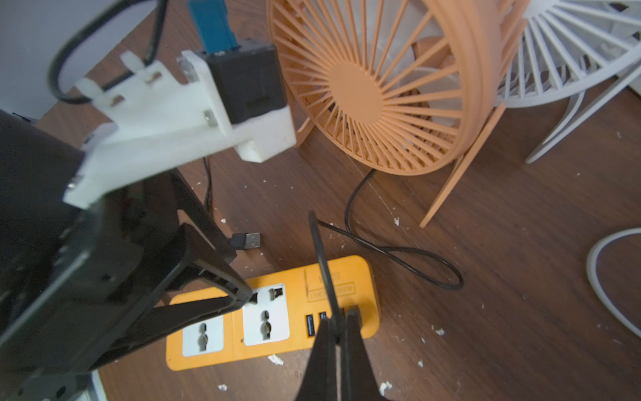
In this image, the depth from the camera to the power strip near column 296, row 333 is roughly 14.8 cm.
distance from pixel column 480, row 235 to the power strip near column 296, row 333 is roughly 14.8 cm
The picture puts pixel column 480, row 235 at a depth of 16.8 cm.
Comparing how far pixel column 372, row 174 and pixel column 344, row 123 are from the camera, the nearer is pixel column 344, row 123.
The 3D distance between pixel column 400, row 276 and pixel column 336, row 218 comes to 6.7 cm.
